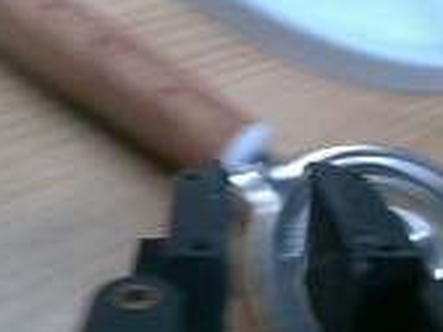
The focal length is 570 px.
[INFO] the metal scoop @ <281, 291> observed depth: 10.5 centimeters
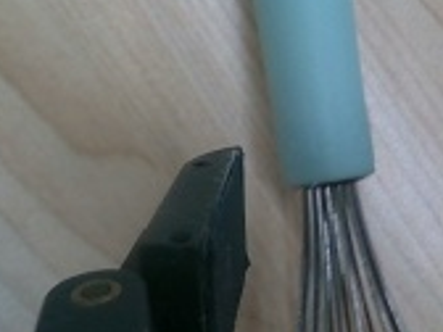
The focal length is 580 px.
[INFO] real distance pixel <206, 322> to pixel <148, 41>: 8.8 centimeters
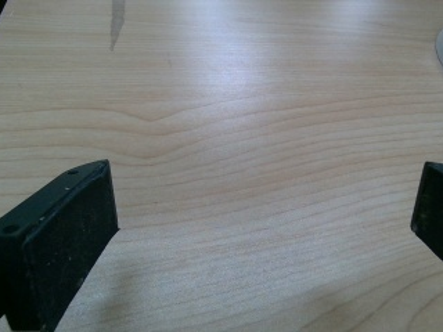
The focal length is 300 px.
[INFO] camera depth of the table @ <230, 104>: 17.0 centimeters
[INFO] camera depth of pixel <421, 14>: 27.7 centimeters
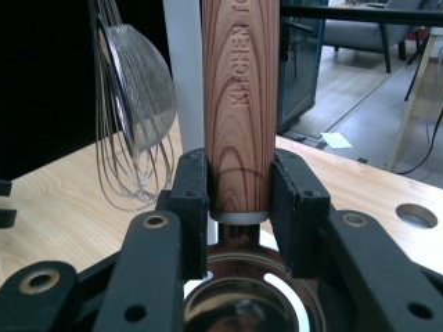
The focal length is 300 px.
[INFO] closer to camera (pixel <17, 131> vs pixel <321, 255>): pixel <321, 255>
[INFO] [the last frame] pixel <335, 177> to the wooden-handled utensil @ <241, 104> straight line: 43.4 centimeters
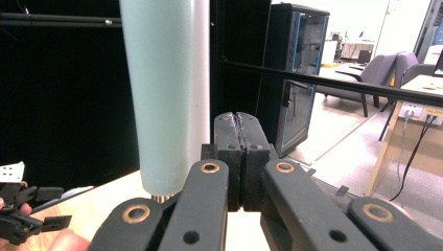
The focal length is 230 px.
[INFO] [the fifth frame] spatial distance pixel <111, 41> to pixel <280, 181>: 115.4 centimeters
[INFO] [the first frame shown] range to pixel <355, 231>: 8.2 centimeters
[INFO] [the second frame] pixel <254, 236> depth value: 15.2 centimeters
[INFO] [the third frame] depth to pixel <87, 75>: 17.4 centimeters
